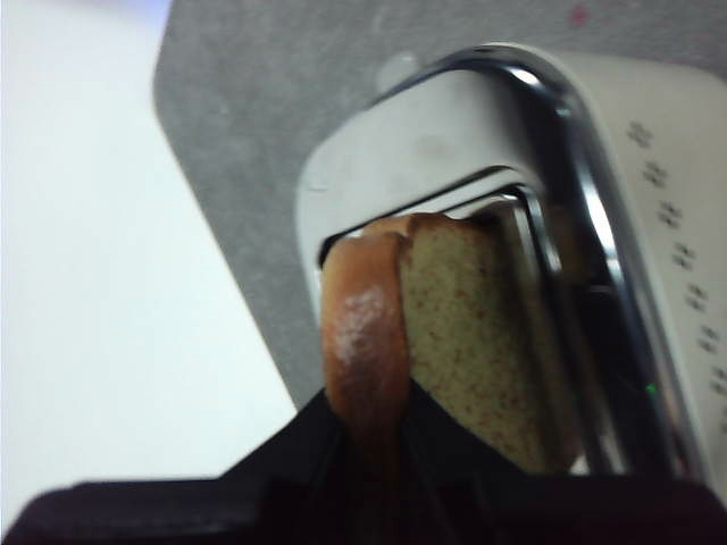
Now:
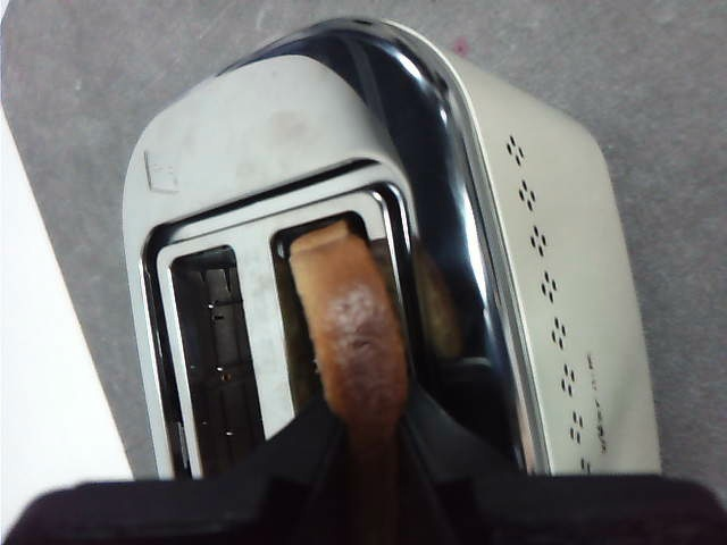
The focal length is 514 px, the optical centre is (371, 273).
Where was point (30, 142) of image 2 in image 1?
[192, 164]
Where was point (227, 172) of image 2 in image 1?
[381, 189]
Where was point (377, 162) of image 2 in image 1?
[509, 168]
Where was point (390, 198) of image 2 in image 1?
[522, 196]
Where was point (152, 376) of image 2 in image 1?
hidden
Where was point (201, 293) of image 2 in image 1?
hidden
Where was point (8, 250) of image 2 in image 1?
[189, 258]
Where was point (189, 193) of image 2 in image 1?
[350, 209]
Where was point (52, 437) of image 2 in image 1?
[243, 412]
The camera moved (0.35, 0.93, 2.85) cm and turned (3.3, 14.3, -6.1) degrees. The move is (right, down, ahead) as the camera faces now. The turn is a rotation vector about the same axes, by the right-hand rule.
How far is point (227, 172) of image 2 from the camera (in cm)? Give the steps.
In image 1: (381, 189)
Lens distortion: small
Without the rotation = (381, 189) rotated by (-3.3, -14.3, 6.1) degrees = (259, 212)
Shift in y = 212 − 172 = 40 px
Pixels from centre = 212 − 273 = -61 px
Depth = (focal length × move down − pixels from centre × move ahead) / shift = (514 × 0.93 − (-61) × 2.85) / 40 = (478.02 − (-173.85)) / 40 = 651.87 / 40 = 16.3 cm
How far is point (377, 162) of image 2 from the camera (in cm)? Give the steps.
In image 1: (509, 168)
Lens distortion: small
Without the rotation = (509, 168) rotated by (-3.3, -14.3, 6.1) degrees = (385, 210)
Shift in y = 210 − 162 = 48 px
Pixels from centre = 210 − 273 = -63 px
Depth = (focal length × move down − pixels from centre × move ahead) / shift = (514 × 0.93 − (-63) × 2.85) / 48 = (478.02 − (-179.55)) / 48 = 657.57 / 48 = 13.7 cm
